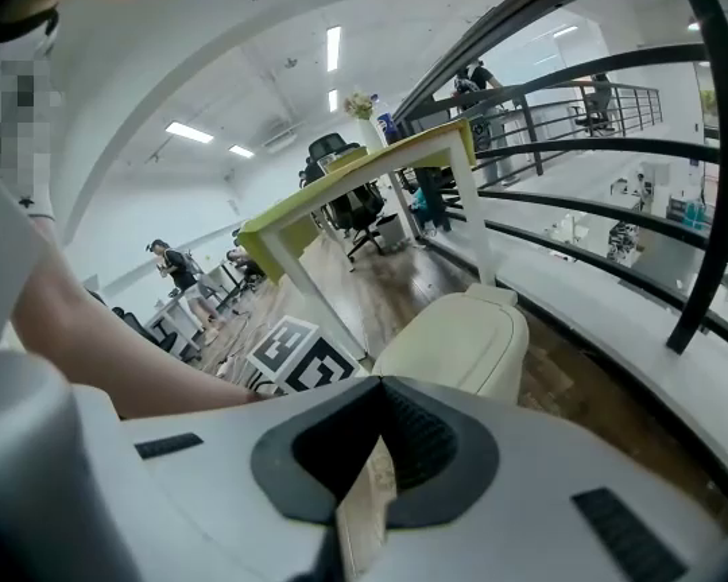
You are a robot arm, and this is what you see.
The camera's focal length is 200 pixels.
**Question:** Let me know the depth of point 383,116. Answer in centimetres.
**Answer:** 64.0cm

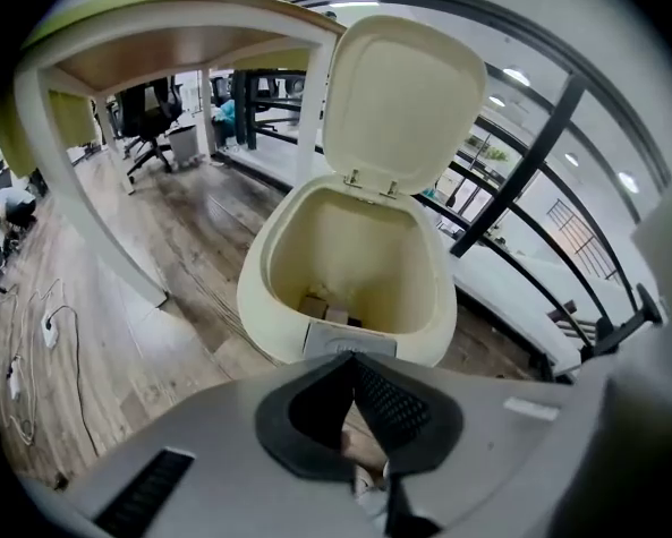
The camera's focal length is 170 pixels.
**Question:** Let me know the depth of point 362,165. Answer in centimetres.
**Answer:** 24.8cm

